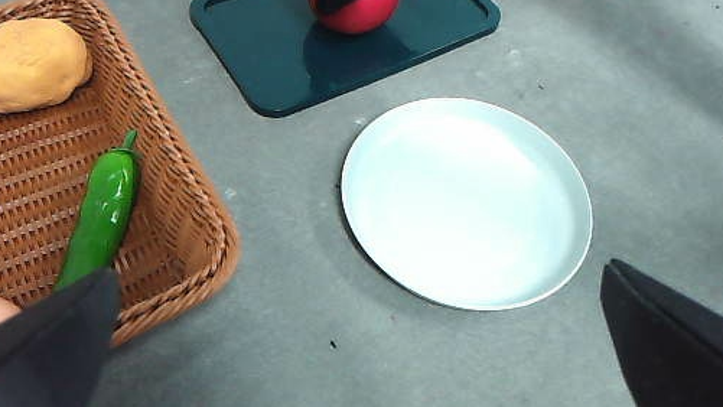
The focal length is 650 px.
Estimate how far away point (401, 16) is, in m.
0.626
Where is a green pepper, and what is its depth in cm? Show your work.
Pixel: (107, 204)
Opposite edges: (81, 205), (128, 220)
Size in pixels = sqrt((128 - 81)**2 + (220 - 205)**2) = 49 px
Physical size ~ 3.0 cm
Distance = focal length * physical size / size in pixels = 650 * 3.0 / 49 = 39.8 cm
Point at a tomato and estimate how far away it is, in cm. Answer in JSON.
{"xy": [362, 15], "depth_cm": 57.0}
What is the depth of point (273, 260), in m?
0.454
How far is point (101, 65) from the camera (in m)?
0.502
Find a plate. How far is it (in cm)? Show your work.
Pixel: (465, 202)
Opposite edges: (342, 204), (589, 204)
Size in pixels = 589 - 342 = 247 px
Physical size ~ 18.5 cm
Distance = focal length * physical size / size in pixels = 650 * 18.5 / 247 = 48.7 cm
